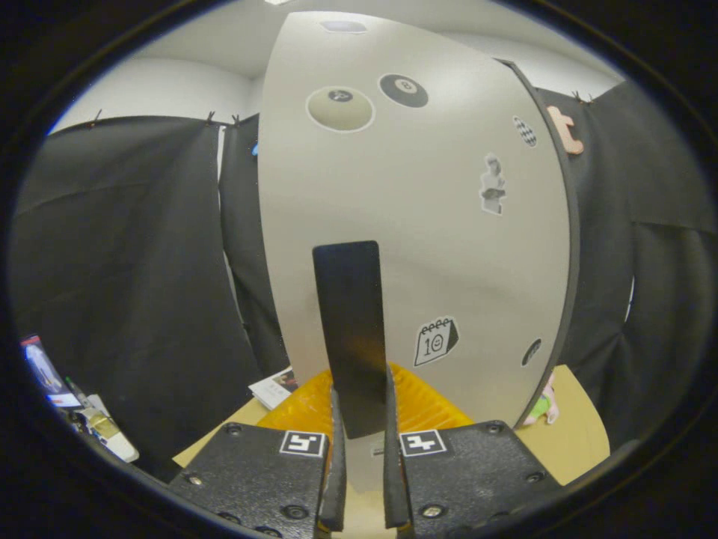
| depth to the surface at (261, 351) (inches) | 43.8 |
| the surface at (244, 335) depth (from camera) (inches) | 41.3 |
| the surface at (214, 388) distance from viewpoint (inches) | 33.4 |
